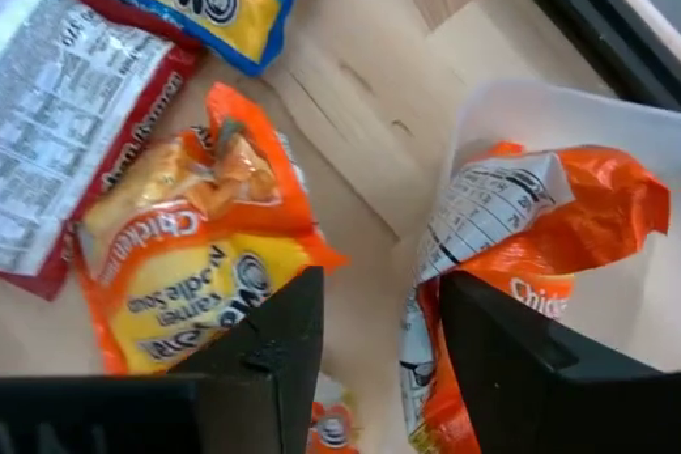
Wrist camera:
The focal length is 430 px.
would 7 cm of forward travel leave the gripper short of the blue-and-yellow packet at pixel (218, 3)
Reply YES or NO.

YES.

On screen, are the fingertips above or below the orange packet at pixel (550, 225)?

Below.

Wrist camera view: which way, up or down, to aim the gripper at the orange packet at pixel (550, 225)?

Up.

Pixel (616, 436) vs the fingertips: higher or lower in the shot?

Lower.

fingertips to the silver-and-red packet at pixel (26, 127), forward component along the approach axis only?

About 8.3 cm.

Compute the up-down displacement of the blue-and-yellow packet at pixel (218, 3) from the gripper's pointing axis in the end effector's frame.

Up by 7.9 cm.

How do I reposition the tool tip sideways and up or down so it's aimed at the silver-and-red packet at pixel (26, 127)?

Left by 14.7 cm / up by 2.9 cm.

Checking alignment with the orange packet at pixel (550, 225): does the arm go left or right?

Right.

